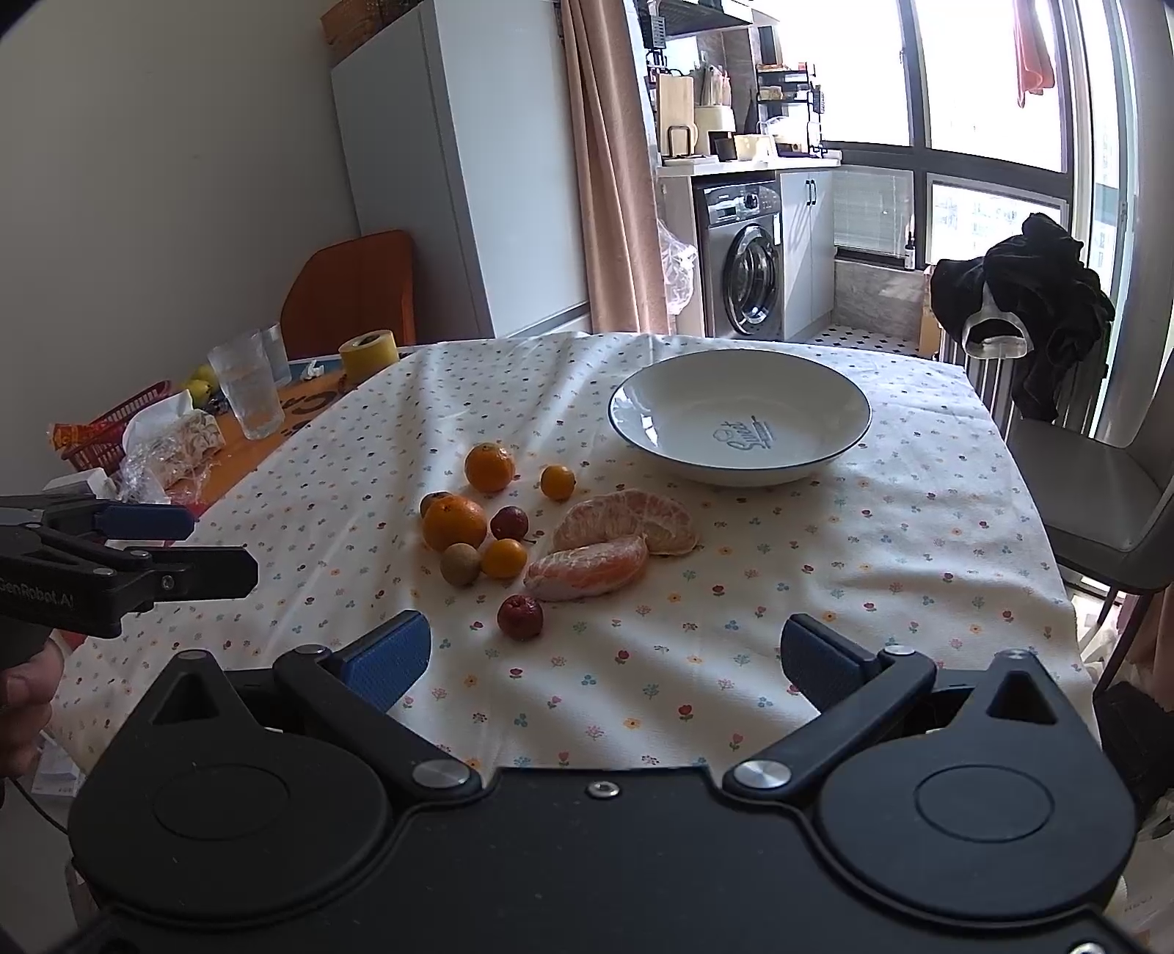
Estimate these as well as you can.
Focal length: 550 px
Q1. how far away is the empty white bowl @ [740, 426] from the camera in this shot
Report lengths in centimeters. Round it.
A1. About 44 centimeters

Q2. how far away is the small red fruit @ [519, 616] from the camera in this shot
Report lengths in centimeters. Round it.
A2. About 29 centimeters

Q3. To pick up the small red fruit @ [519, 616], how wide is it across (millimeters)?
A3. About 26 millimeters

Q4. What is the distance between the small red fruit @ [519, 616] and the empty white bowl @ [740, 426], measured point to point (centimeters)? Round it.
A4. About 25 centimeters

